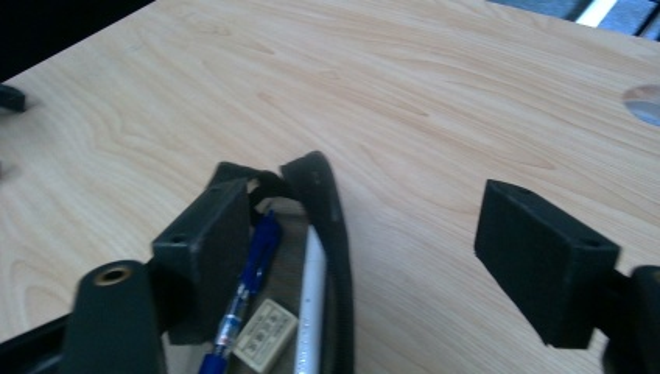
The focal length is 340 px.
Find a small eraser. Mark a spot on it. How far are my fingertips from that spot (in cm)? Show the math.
Where the fingertips would meet: at (356, 206), depth ≈ 11.2 cm
Small eraser: at (263, 332), depth ≈ 18.0 cm
Ahead = object depth − fingertip depth = 18.0 − 11.2 = 6.8 cm
Right of the fingertips ≈ -4.4 cm
Down from the fingertips ≈ 7.1 cm
Straight-line distance = √(ahead² + right² + down²) = √(6.8² + (-4.4)² + 7.1²) = 10.8 cm
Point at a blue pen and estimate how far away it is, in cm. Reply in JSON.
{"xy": [249, 292], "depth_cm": 19.5}
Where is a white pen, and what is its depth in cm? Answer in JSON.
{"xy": [312, 303], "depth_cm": 18.8}
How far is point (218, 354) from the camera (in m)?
0.17
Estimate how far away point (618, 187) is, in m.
0.22
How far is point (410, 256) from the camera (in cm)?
20.9
